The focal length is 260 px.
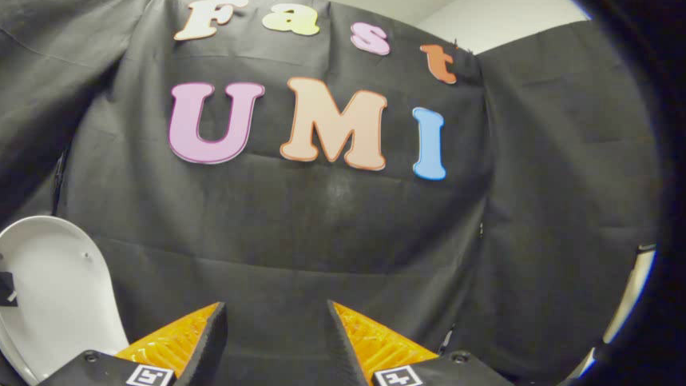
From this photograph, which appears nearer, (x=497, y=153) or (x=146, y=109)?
(x=146, y=109)

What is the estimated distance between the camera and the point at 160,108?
62.1cm

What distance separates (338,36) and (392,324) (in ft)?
3.842

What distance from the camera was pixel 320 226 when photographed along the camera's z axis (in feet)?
2.402

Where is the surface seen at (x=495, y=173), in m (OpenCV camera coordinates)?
(0.603, -0.090, 0.895)

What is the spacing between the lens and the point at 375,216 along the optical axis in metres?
0.779

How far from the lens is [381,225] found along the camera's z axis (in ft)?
2.568

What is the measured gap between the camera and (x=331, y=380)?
68.4 centimetres

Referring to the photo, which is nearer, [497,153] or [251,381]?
[251,381]

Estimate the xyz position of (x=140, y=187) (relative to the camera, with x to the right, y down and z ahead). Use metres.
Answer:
(-0.582, -0.027, 0.598)

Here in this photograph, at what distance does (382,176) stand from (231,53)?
26.37 inches

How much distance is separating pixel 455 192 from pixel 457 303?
0.455 m

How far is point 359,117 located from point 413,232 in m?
0.442

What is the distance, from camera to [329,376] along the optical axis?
68.5 cm

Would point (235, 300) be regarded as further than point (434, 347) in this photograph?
No

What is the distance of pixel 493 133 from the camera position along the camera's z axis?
36.43 inches

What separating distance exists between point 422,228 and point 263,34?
0.922 m

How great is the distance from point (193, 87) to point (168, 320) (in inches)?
33.41

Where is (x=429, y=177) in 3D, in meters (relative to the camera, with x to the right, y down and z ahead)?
(0.288, -0.058, 0.834)

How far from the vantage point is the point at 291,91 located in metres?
0.731

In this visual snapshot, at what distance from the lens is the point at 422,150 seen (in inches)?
32.94
